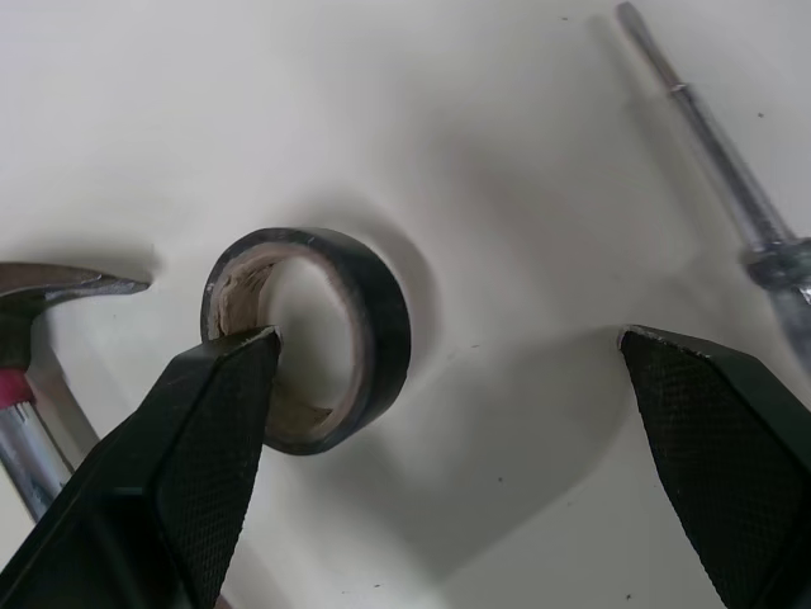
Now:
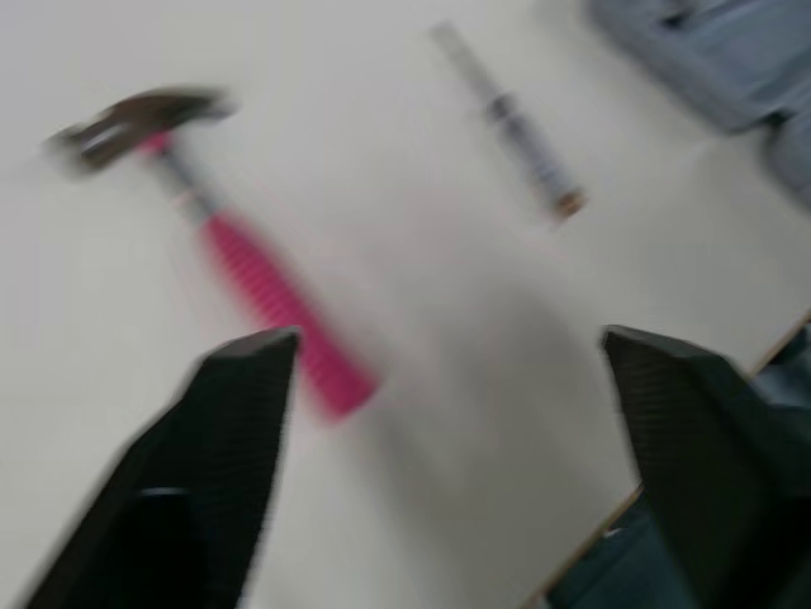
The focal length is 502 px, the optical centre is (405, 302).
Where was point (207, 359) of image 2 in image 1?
on the gripper
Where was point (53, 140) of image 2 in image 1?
out of view
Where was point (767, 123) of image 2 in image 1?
out of view
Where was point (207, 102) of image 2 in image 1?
[76, 252]
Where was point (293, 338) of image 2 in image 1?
on the gripper
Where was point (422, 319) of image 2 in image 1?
out of view
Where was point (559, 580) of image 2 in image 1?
out of view
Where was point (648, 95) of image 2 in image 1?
out of view
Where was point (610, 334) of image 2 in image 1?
on the gripper
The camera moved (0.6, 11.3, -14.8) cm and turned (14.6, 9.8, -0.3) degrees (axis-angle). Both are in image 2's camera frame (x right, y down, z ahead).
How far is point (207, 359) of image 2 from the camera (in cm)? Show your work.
Match in image 1: it moves with the camera, so can't triangulate
Estimated depth: about 7.8 cm
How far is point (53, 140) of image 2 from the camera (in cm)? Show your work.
Match in image 1: out of view, so can't triangulate
Estimated depth: about 23.4 cm
